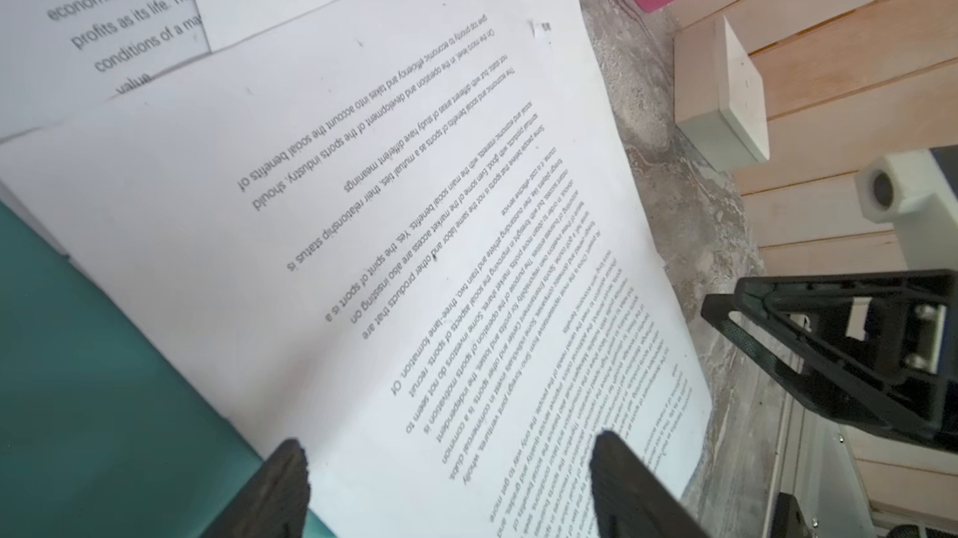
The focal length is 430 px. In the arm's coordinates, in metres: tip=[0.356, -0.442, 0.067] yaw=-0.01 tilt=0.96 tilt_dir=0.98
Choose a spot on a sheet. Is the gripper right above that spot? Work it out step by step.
Sheet: pixel (340, 211)
Spot straight below the gripper: (345, 432)
Offset right in the image ≈ -0.008 m
Offset up in the image ≈ 0.063 m
Image right, in the arm's axes = (cos(yaw), sin(yaw)) = (cos(-0.01), sin(-0.01)) = (1.000, -0.010)
Image up, in the arm's axes = (-sin(yaw), cos(yaw)) = (0.010, 1.000)
Move = offset right · image right + offset up · image up = -0.008 · (1.000, -0.010) + 0.063 · (0.010, 1.000) = (-0.007, 0.063) m
Target = tip + move = (0.356, -0.442) + (-0.007, 0.063) = (0.349, -0.379) m
Distance to move = √((-0.007)² + 0.063²) = 0.063 m
Lined up (within 0.02 m)? 0.063 ≥ 0.02, so no
